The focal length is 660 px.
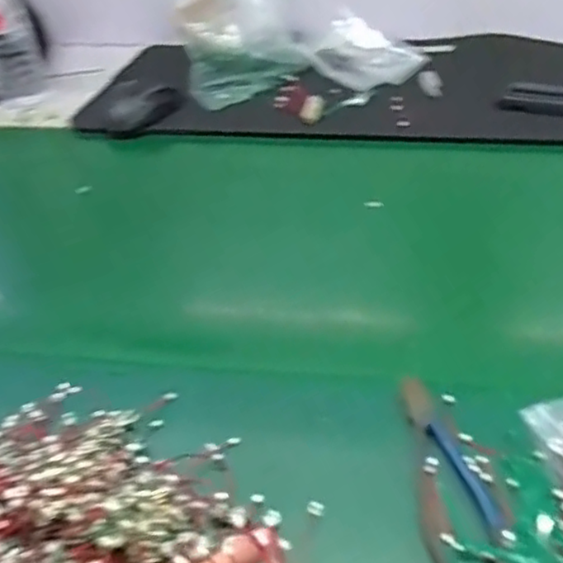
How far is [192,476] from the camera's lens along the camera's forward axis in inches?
18.28

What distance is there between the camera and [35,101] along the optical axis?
3.269 ft

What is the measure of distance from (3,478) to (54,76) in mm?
766

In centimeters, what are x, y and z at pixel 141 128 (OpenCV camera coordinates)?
(-18.3, -20.4, 88.8)

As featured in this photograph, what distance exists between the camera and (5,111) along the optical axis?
3.114ft

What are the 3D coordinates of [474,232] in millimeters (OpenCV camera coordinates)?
(225, -57, 751)

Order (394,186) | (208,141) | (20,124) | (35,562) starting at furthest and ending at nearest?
(20,124)
(208,141)
(394,186)
(35,562)

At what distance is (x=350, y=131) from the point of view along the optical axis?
82.5 cm

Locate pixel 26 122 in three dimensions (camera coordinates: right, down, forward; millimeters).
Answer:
(-346, -219, 934)

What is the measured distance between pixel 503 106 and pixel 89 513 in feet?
2.24

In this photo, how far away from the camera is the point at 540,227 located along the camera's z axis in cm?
75.5

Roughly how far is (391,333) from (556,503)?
37.6cm

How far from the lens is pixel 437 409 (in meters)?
0.48

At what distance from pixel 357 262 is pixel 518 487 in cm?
36.8

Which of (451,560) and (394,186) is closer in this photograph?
(451,560)

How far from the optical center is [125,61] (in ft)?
3.62

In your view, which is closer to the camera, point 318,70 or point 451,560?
point 451,560

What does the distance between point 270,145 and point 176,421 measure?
416mm

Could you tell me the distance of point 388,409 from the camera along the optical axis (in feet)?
1.60

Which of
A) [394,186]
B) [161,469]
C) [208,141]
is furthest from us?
[208,141]

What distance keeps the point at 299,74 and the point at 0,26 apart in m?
0.40

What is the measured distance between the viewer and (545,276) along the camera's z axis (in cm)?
76.2

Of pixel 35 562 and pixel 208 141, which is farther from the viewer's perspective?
pixel 208 141
